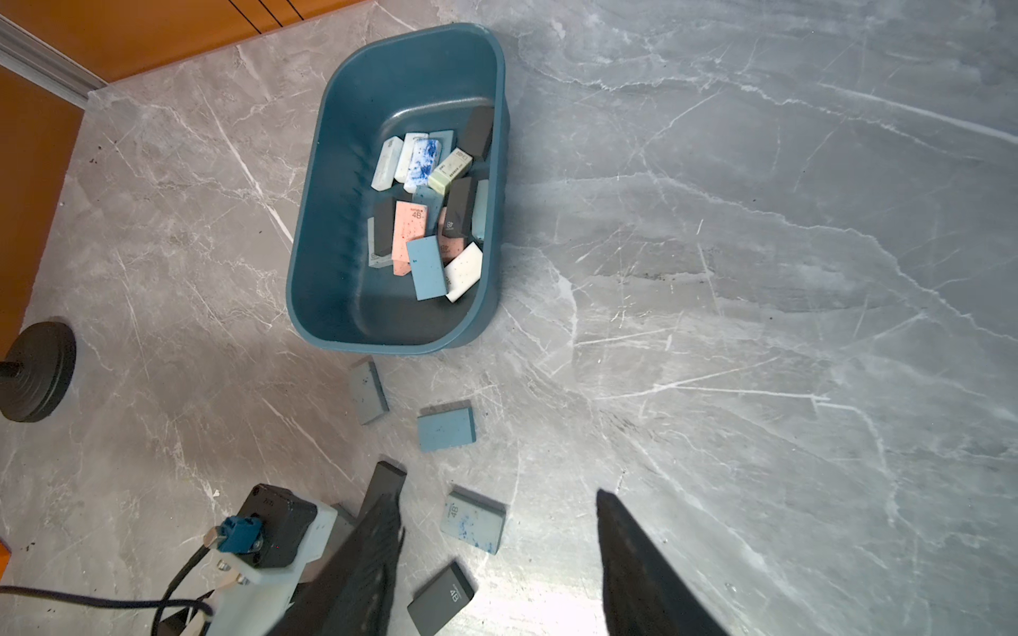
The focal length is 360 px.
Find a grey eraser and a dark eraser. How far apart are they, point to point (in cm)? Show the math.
Grey eraser: pixel (366, 385), depth ~ 30.3 cm
Dark eraser: pixel (475, 140), depth ~ 31.7 cm
Offset across the image ~ 22.1 cm
Depth offset = 31.7 - 30.3 = 1.4 cm
Distance = sqrt(offset across the image**2 + depth offset**2) = sqrt(22.1**2 + 1.4**2) = 22.1 cm
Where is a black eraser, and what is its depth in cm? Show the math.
Location: (464, 186)
Edges: (455, 238), (463, 178)
Size in pixels = sqrt((463 - 455)**2 + (238 - 178)**2) = 61 px
True size ~ 4.8 cm
Distance = focal length * true size / size in pixels = 360 * 4.8 / 61 = 28.3 cm
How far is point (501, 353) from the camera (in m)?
0.29
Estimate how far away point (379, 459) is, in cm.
29.7
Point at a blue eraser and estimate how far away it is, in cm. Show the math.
Location: (443, 429)
Edges: (419, 435), (474, 424)
Size in pixels = sqrt((474 - 419)**2 + (435 - 424)**2) = 56 px
True size ~ 4.6 cm
Distance = focal length * true size / size in pixels = 360 * 4.6 / 56 = 29.6 cm
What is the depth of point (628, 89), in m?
0.30
